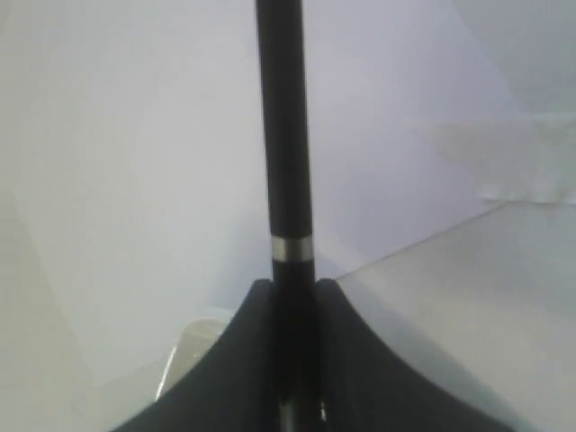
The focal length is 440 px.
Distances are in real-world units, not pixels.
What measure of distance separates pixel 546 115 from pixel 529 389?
71 millimetres

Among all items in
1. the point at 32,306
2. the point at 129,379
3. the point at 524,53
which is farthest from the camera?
the point at 32,306

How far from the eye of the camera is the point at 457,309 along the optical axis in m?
0.126

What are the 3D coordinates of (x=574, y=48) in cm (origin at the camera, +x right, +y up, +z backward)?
(6.1, 3.2, -9.5)

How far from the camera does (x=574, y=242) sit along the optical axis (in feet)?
0.341

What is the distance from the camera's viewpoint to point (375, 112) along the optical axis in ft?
0.419

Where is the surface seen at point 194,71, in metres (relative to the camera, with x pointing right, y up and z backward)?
(-0.036, 0.048, -0.171)

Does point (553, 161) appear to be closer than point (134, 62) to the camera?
Yes

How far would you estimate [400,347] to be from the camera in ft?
0.461

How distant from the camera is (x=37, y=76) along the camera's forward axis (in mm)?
253

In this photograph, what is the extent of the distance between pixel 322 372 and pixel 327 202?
6.0 cm

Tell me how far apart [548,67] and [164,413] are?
0.103 meters

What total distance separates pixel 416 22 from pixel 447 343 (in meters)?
0.090

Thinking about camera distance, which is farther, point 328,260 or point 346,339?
point 328,260

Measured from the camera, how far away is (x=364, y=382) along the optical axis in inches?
2.82

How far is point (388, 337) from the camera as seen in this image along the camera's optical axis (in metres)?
0.142

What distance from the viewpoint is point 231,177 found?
0.563 ft

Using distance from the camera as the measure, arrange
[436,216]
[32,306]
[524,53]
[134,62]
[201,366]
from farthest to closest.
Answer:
[32,306] > [134,62] > [436,216] > [524,53] > [201,366]

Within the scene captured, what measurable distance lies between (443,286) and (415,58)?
0.064 metres

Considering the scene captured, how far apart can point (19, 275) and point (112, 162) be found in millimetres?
185

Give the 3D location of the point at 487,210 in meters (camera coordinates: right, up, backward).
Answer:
(0.051, -0.003, -0.115)

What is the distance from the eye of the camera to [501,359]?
12.1cm

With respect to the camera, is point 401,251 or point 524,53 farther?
point 401,251
